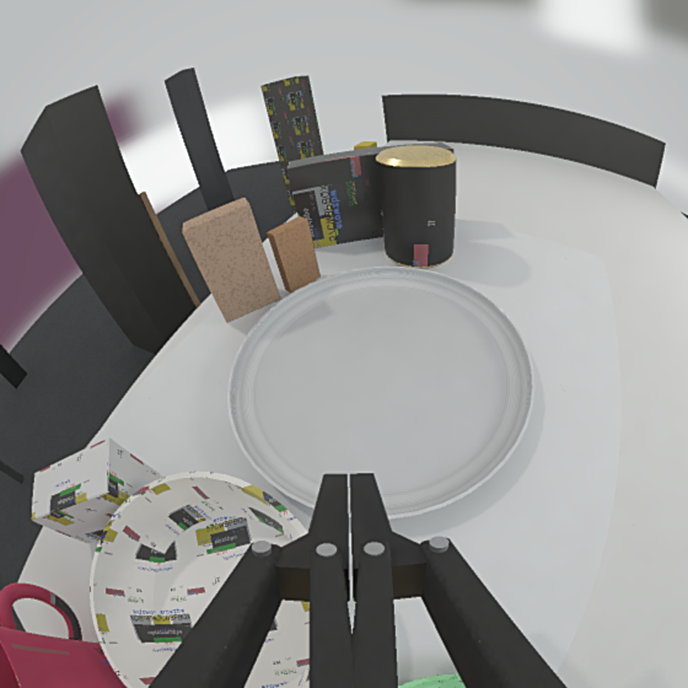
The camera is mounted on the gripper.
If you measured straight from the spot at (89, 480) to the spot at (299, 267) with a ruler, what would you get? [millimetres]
244
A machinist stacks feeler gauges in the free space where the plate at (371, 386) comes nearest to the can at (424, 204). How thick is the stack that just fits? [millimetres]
20
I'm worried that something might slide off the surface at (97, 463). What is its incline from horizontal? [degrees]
0
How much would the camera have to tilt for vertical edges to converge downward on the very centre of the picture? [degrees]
44
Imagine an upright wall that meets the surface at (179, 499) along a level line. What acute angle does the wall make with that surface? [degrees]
14
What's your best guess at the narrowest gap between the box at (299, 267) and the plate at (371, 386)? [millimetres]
19
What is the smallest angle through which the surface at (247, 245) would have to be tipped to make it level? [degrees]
90
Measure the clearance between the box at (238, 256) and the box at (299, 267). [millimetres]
8
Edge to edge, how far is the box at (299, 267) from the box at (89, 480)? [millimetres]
199
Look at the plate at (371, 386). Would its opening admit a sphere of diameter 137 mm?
Yes.
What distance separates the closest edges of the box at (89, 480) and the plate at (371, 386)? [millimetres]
70
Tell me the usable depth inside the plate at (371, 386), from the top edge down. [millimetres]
13
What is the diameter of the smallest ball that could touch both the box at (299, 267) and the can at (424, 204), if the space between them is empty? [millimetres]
72
